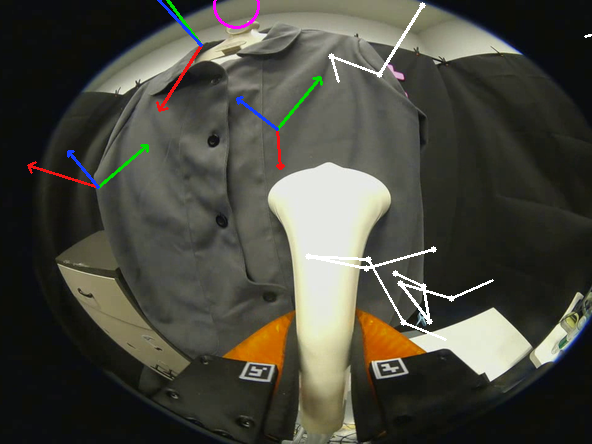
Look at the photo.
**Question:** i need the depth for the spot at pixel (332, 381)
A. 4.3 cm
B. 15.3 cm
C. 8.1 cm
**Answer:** C

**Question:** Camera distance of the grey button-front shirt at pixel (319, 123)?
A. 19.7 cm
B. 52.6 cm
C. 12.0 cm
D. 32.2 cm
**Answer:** A

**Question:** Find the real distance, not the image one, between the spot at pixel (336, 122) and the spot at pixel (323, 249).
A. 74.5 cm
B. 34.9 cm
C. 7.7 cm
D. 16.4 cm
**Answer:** D

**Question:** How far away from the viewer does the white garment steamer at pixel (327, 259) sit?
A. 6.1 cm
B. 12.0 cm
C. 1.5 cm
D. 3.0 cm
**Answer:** B

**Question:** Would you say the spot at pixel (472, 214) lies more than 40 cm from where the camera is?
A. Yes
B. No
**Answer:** A

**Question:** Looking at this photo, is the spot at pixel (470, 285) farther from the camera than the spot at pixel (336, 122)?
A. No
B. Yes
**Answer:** B

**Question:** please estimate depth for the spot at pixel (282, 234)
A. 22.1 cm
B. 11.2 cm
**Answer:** A

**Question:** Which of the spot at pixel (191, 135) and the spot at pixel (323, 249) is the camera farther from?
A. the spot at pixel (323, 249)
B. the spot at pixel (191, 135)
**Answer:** B

